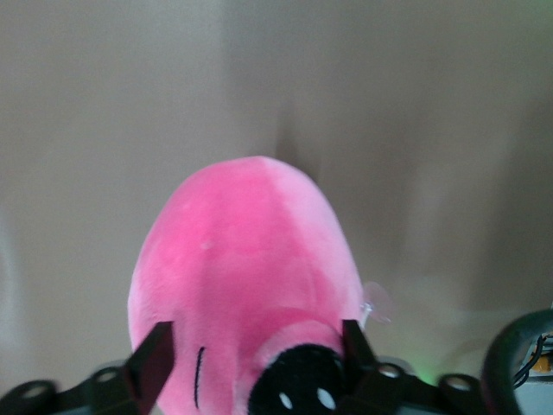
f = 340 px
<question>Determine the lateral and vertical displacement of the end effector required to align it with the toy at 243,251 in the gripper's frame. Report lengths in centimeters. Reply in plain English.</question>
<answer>Aiming the tool tip at the toy at 243,251 without moving forward requires 0.6 cm to the left and 3.9 cm up.</answer>
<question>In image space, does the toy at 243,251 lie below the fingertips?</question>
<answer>No.</answer>
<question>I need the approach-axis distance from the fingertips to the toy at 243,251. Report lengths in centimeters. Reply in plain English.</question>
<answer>For the fingertips to be even with the toy at 243,251, the arm must advance 0.5 cm.</answer>
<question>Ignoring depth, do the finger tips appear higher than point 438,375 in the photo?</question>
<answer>Yes.</answer>
